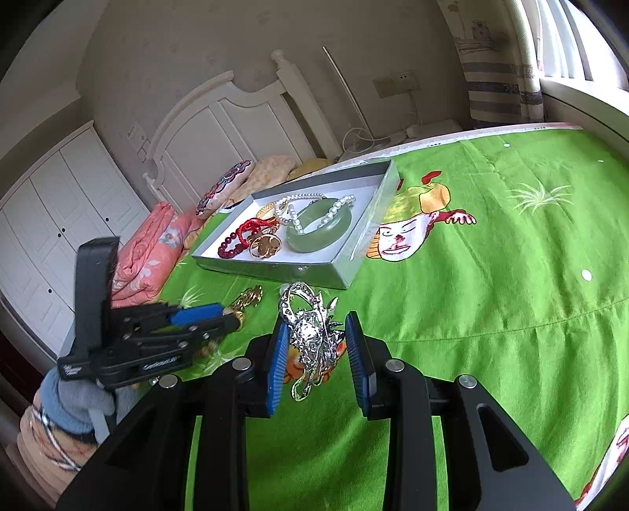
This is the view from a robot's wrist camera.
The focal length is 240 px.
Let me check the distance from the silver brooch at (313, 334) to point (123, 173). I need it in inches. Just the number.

102.8

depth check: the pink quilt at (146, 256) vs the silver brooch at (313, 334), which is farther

pink quilt

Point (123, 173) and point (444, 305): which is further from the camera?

point (123, 173)

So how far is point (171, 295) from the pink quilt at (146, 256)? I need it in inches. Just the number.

31.9

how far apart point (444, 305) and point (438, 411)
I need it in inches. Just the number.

3.5

